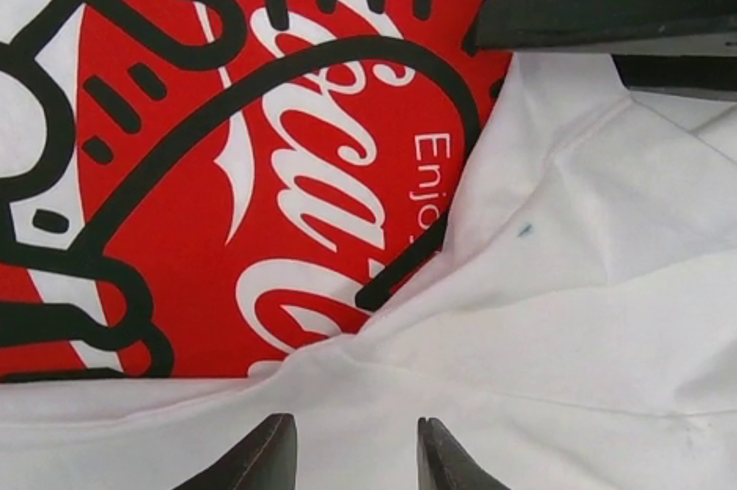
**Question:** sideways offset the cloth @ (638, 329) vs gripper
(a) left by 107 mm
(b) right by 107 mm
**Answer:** (b)

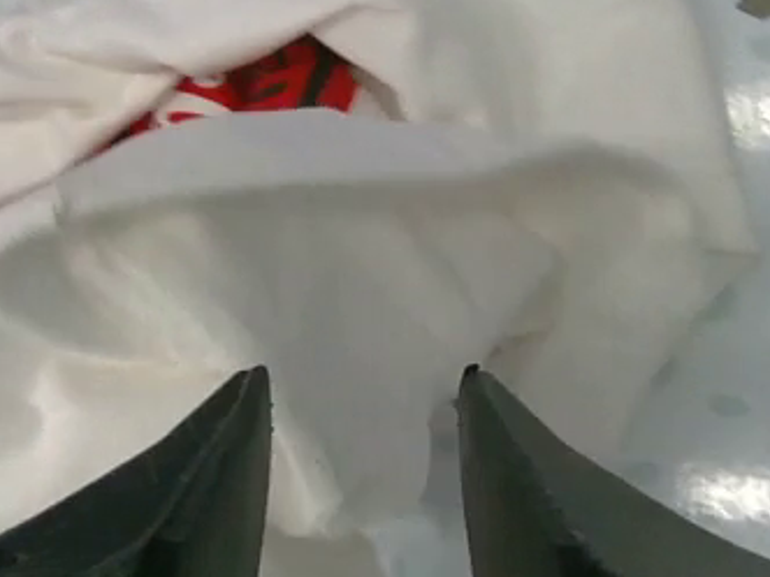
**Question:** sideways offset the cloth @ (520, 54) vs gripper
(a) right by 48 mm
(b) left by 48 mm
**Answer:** (a)

